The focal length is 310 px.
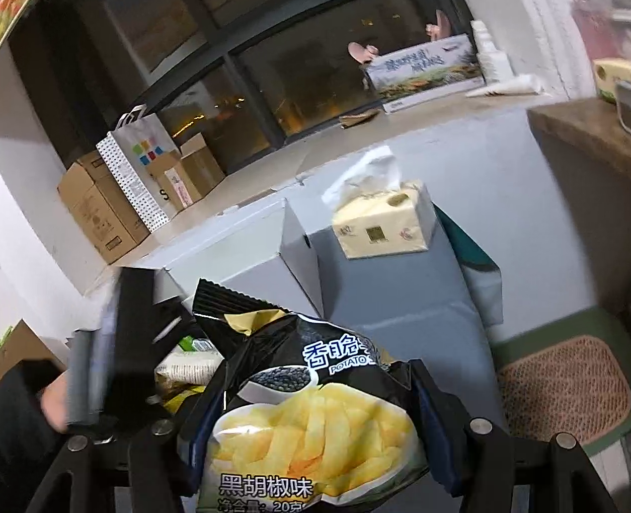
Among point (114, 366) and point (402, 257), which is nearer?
point (114, 366)

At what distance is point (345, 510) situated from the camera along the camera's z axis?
0.070 m

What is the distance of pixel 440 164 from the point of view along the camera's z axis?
20.53 inches

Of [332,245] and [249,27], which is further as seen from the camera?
[249,27]

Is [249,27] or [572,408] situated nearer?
[572,408]

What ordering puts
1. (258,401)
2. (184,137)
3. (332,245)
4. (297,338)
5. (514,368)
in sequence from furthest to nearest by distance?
(184,137), (514,368), (332,245), (297,338), (258,401)

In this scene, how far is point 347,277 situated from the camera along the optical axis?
1.507 feet

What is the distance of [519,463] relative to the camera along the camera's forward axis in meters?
0.055

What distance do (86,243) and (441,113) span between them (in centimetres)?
123.4

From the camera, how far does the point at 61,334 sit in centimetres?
108.7

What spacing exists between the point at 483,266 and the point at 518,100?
1.211ft

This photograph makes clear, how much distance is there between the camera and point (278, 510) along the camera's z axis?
65 mm

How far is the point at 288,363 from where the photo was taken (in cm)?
10.5

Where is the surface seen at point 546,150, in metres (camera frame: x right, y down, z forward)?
(0.447, -0.221, 0.456)

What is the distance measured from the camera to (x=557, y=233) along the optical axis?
540 millimetres

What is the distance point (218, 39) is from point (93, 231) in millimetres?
834

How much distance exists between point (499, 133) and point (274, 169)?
0.527m

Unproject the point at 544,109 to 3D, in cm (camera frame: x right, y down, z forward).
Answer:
(39.2, -26.7, 38.3)

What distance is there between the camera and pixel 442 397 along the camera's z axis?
8.5cm

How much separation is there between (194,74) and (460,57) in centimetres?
89.1

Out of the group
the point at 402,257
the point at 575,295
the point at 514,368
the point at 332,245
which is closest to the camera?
the point at 402,257

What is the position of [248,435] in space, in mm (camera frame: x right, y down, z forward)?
(-19, 51, 76)

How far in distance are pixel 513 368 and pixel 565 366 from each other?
0.555 ft
